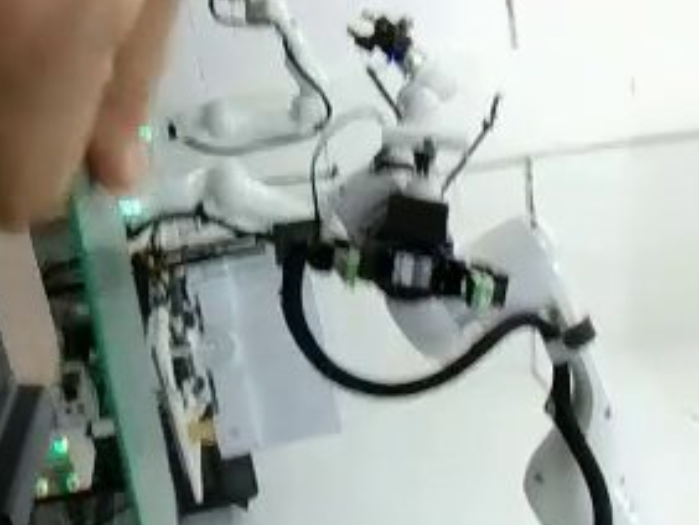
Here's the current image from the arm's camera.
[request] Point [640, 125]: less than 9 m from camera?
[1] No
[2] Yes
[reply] [2] Yes
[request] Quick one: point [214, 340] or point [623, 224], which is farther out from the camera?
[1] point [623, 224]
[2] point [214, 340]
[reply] [1] point [623, 224]
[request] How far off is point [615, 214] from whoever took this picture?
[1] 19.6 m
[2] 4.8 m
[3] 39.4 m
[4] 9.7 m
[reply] [2] 4.8 m
